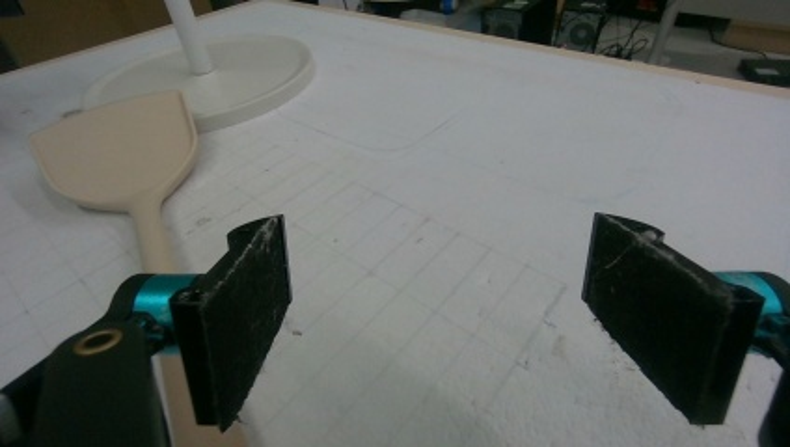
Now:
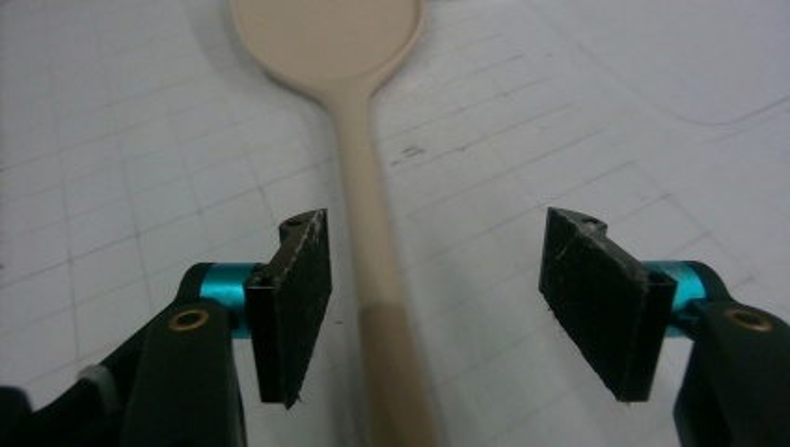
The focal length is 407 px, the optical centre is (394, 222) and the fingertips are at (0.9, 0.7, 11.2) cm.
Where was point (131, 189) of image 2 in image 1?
out of view
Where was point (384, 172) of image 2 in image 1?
[181, 240]
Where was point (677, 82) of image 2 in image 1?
[379, 131]
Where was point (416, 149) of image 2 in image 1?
[205, 220]
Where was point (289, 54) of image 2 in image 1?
[98, 189]
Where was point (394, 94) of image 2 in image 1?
[186, 193]
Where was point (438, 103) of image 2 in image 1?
[220, 188]
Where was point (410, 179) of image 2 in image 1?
[201, 238]
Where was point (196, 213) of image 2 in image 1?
[24, 313]
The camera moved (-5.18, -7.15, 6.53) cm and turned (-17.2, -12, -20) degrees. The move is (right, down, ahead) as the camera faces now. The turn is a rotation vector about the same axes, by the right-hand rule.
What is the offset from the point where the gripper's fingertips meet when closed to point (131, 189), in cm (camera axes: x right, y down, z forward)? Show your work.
In image 1: out of view, so can't triangulate
Depth: about 16.5 cm
Right of the camera: about -10.8 cm
Down from the camera: about -1.4 cm
Offset = (right, down, depth) - fingertips = (-10.8, -1.4, 16.5) - (0.9, 0.7, 11.2) = (-11.7, -2.1, 5.3) cm
Would closing now pinch that exact spot? no
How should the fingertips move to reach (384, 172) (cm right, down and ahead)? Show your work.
In image 1: (181, 240)
Lens distortion: small
Corrected for the turn = (181, 240) rotated by (17.2, 12, 20) degrees = (298, 62)
Shift in y = 62 - 172 = -110 px
Pixels from centre = 62 - 222 = -160 px
Depth = (focal length * move down - pixels from centre * move ahead) / shift = (407 * (-7.15) - (-160) * 6.53) / (-110) = (-2910.05 - (-1044.8)) / (-110) = -1865.25 / (-110) = 17.0 cm
Right of the camera = (x - centre x) * depth / focal length = (384 - 394) * 17.0 / 407 = -0.4 cm
Down from the camera = (y - centre y) * depth / focal length = (172 - 222) * 17.0 / 407 = -2.1 cm
Offset = (right, down, depth) - fingertips = (-0.4, -2.1, 17.0) - (0.9, 0.7, 11.2) = (-1.3, -2.8, 5.8) cm
Would closing now pinch that exact spot? no
